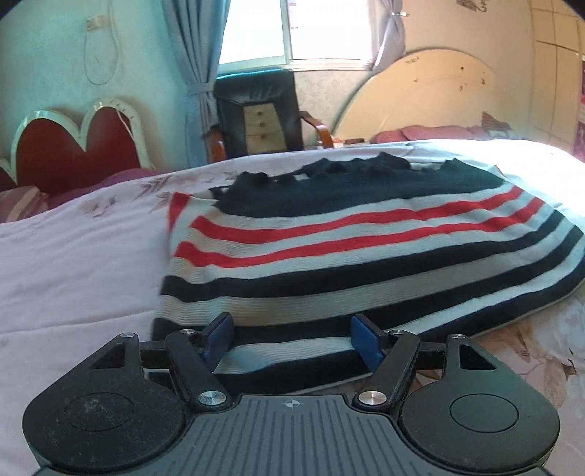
**Question:** Where along the depth axis is the pink floral bedspread located at x=73, y=263, counting from the camera? Reply in plain English.
**Answer:** Somewhere near 25.9 cm.

**Question:** Where along the depth axis is pixel x=260, y=328, counting from the camera? Reply in plain English.
**Answer:** Somewhere near 16.2 cm.

**Question:** Where along the depth axis is the striped sweater located at x=365, y=248, counting from the camera? Reply in plain English.
**Answer:** Somewhere near 20.7 cm.

**Question:** Where along the depth axis is the black chair located at x=259, y=110, counting from the camera? Reply in plain English.
**Answer:** Somewhere near 134.7 cm.

**Question:** Where along the depth axis is pixel x=147, y=40, counting from the camera? Reply in plain English.
**Answer:** Somewhere near 102.3 cm.

**Question:** Where along the depth axis is pixel x=473, y=294, counting from the camera? Reply in plain English.
**Answer:** Somewhere near 16.6 cm.

